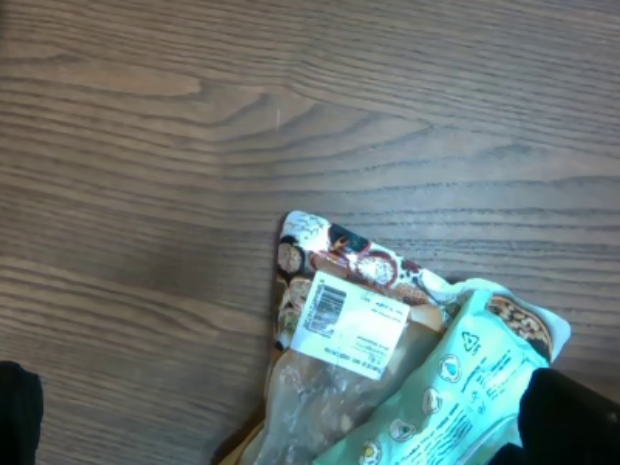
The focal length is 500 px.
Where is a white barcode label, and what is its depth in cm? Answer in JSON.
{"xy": [353, 320], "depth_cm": 24.0}
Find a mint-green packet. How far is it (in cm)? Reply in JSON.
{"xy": [432, 436], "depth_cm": 21.9}
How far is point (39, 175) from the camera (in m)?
0.286
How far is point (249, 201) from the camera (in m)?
0.279
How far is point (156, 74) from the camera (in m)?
0.286
